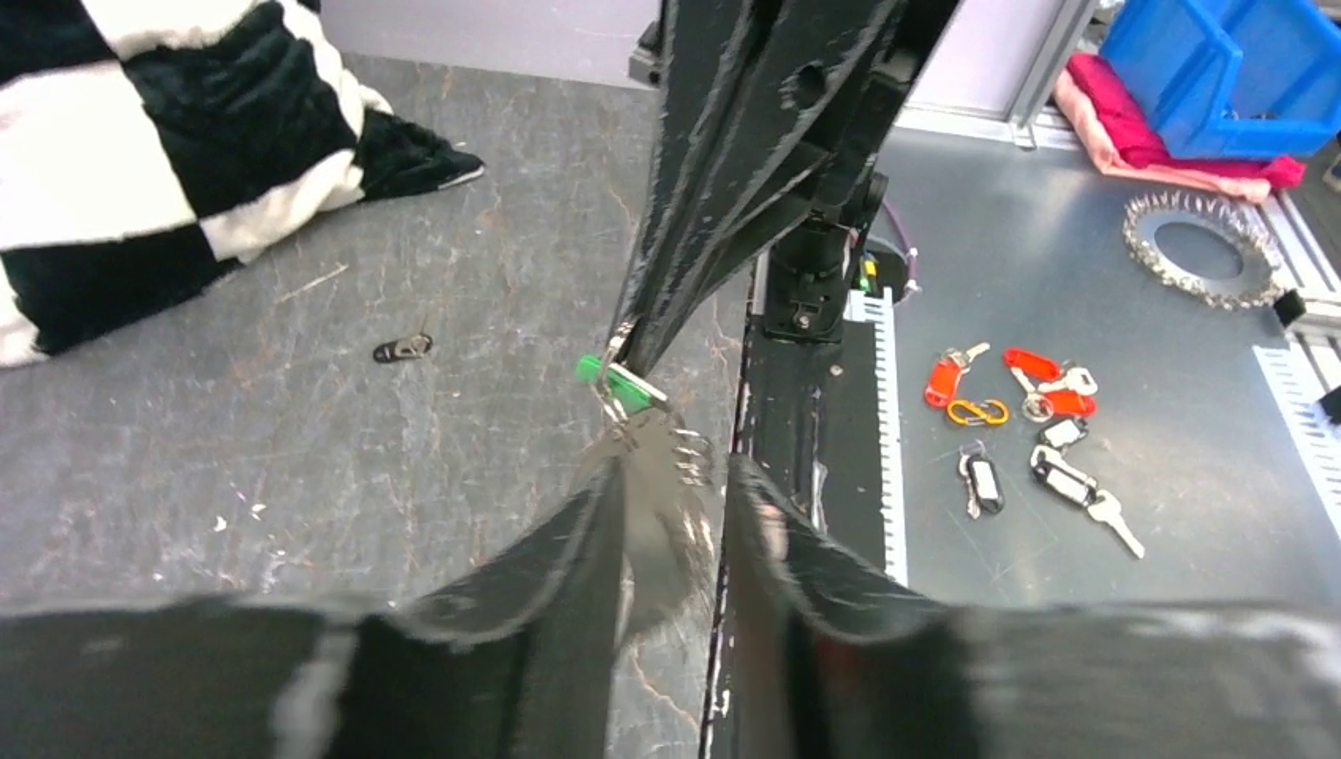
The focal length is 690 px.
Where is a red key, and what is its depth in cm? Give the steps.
Position in the image: (1036, 364)
Endpoints: (1003, 351), (1061, 376)
Apparent size = √((1061 - 1003)² + (376 - 351)²) = 63 px
True size ≈ 5.2 cm
Depth = focal length · true size / apparent size = 690 · 5.2 / 63 = 57.0 cm
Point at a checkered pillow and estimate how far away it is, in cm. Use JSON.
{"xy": [193, 125], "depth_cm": 51.3}
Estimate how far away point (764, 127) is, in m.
0.149
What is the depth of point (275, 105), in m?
0.556
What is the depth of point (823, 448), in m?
0.536
